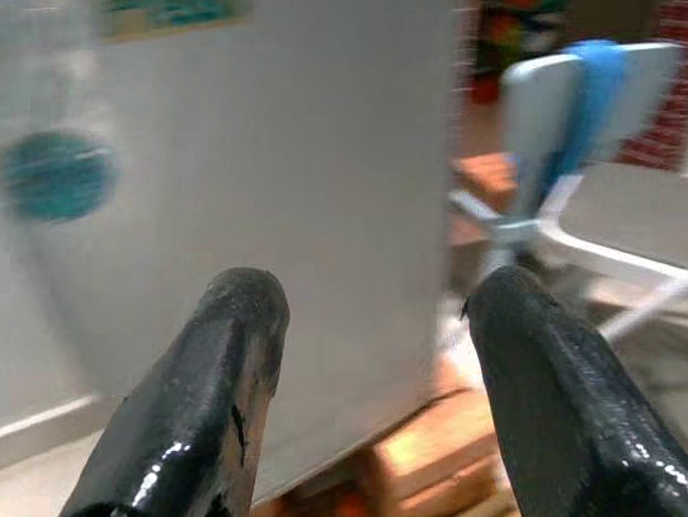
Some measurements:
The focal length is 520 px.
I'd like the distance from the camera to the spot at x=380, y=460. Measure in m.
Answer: 0.807
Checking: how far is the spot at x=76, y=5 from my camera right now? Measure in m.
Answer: 0.311
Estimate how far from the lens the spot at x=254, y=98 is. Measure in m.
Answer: 0.400
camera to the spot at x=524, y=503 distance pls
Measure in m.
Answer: 0.078
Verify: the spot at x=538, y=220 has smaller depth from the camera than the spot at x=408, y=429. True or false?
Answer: False.
